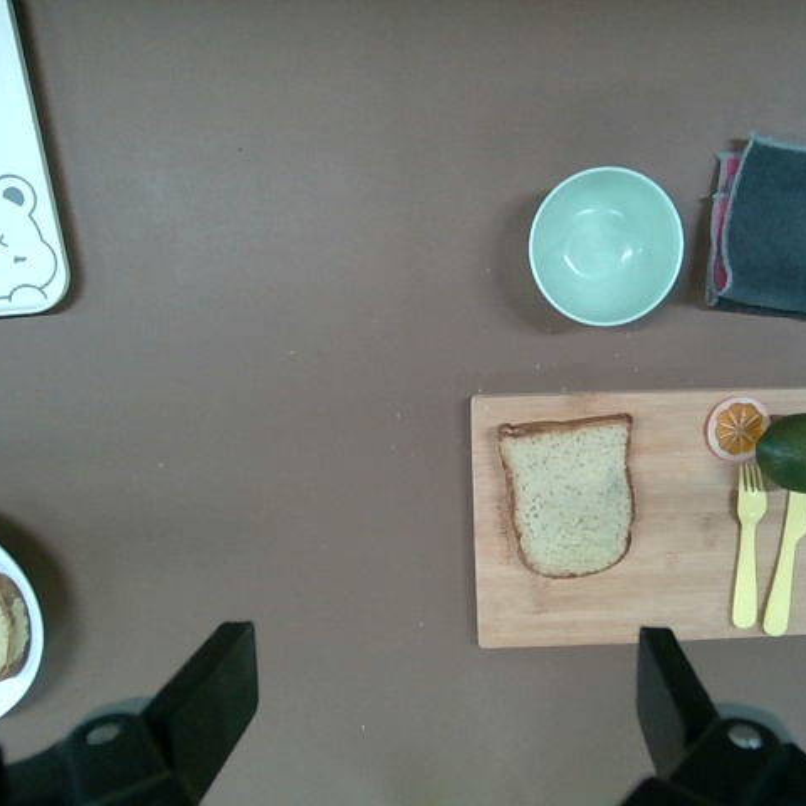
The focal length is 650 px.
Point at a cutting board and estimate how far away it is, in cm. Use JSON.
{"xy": [672, 578], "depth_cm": 59.7}
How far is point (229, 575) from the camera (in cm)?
59.9
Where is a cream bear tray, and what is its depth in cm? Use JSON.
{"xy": [12, 272], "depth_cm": 53.8}
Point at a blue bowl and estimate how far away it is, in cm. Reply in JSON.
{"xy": [605, 235], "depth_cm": 53.8}
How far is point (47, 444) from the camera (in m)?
0.571
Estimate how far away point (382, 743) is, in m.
0.636
